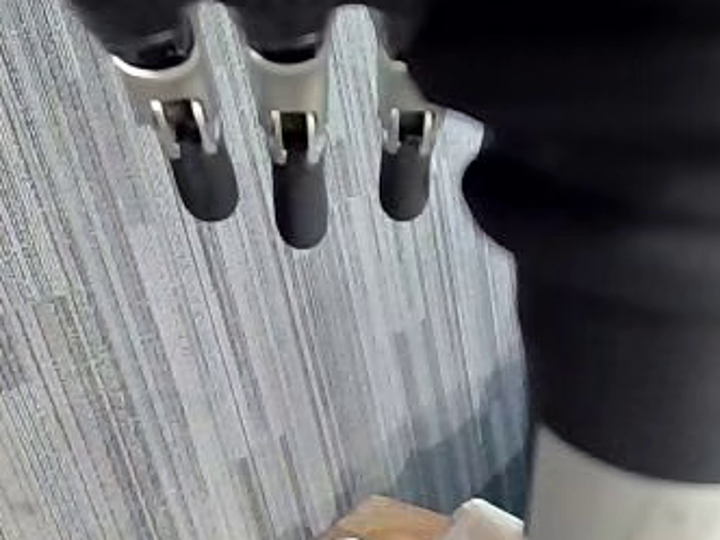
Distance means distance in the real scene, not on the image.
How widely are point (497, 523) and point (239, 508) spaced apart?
339 millimetres

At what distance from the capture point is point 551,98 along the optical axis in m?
0.06

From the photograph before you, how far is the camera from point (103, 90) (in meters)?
0.69

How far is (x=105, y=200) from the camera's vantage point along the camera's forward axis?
0.70m

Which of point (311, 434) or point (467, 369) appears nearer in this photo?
point (311, 434)

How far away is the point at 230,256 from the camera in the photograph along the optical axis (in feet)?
2.73

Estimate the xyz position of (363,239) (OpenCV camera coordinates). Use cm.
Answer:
(0.6, -4.6, 103.0)

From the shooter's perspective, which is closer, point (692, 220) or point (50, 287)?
point (692, 220)

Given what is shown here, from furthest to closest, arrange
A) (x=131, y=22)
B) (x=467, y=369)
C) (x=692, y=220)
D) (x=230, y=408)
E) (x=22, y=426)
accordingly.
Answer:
(x=467, y=369) → (x=230, y=408) → (x=22, y=426) → (x=131, y=22) → (x=692, y=220)

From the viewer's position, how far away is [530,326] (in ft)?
0.21

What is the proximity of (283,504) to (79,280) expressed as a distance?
17.16 inches

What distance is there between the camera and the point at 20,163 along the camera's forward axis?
2.078 ft

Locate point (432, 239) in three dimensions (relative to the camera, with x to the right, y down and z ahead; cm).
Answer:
(13.1, -5.2, 117.8)

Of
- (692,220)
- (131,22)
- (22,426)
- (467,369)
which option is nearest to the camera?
(692,220)

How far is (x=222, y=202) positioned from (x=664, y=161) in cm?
13.0

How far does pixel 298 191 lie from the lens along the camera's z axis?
17.3 centimetres

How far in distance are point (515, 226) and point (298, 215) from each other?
0.412 feet

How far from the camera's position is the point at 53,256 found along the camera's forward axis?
660 millimetres

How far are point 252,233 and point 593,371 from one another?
2.671 ft

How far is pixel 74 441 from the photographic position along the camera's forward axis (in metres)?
0.68

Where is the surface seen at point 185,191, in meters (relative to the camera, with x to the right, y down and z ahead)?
(-0.042, -0.018, 0.161)

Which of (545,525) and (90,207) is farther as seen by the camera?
(90,207)

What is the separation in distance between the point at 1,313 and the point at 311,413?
0.45 meters
